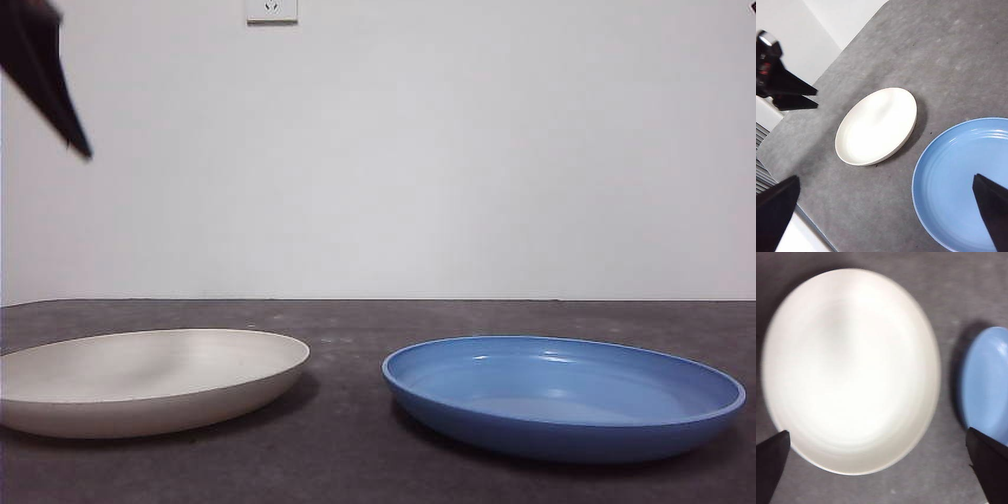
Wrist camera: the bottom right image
Depth reading at the blue plate at (x=994, y=383), in millimeters? Roughly is fine. ~416 mm
Tell me the distance from the viewpoint to the white plate at (x=852, y=370). [millimeters] Roughly is fine. ~255 mm
Camera distance of the spot at (x=994, y=455), in millimeters? Roughly is fine. ~95 mm
The spot at (x=845, y=361) or the spot at (x=808, y=442), farther from camera? the spot at (x=845, y=361)
Depth reading at the spot at (x=759, y=380), in millimeters? Roughly is fine. ~203 mm
Let me know the depth of the spot at (x=766, y=435). [millimeters] Roughly is fine. ~207 mm
what depth is the spot at (x=906, y=328) at
[millimeters] Roughly is fine. ~292 mm
I want to know how far the spot at (x=958, y=293) is from the camera. [millimeters] Roughly is fine. ~363 mm
